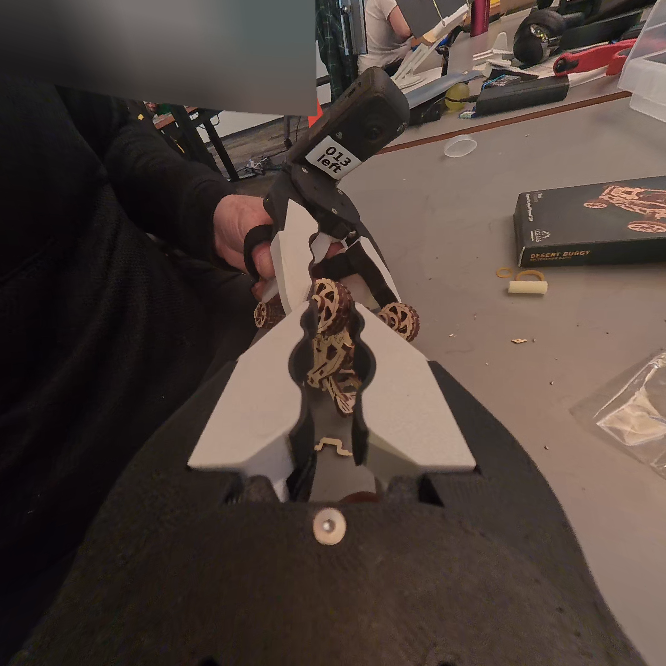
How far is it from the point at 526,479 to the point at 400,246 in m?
0.296

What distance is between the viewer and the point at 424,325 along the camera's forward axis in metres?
0.237

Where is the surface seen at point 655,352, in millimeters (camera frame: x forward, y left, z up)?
(173, -199, -12)

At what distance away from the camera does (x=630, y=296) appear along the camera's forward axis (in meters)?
0.201

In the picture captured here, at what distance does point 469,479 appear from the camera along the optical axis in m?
0.061

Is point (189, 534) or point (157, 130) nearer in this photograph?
point (189, 534)

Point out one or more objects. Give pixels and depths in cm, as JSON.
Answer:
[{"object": "model", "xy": [333, 364], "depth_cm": 16.7}, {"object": "pale stick", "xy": [528, 286], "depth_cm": 22.4}, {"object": "black box", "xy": [591, 220], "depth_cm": 22.7}]

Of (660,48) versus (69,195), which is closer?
(69,195)

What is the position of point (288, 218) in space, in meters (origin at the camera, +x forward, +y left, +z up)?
(0.184, 0.029, 0.075)

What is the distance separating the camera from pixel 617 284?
0.211 metres

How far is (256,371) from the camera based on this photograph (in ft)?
0.292

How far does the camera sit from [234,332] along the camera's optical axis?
305 millimetres

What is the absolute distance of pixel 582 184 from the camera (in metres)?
0.301

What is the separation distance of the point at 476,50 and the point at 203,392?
4.208 ft

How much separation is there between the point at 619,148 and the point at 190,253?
0.498m

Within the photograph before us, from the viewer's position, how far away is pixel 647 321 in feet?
0.612

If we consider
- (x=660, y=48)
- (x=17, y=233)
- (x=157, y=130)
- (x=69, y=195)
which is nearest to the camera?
(x=17, y=233)

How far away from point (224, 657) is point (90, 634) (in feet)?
0.062
